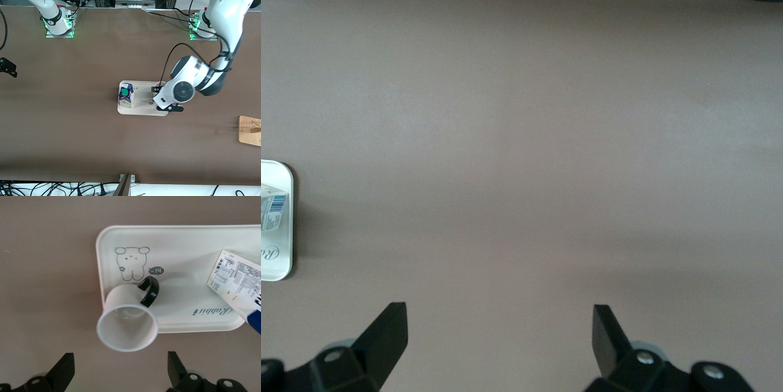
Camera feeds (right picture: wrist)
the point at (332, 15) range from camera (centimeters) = 53.1
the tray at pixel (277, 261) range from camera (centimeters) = 57.0
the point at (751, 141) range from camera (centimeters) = 54.9
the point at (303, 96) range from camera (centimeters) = 54.6
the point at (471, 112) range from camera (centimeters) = 54.7
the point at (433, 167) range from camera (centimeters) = 55.8
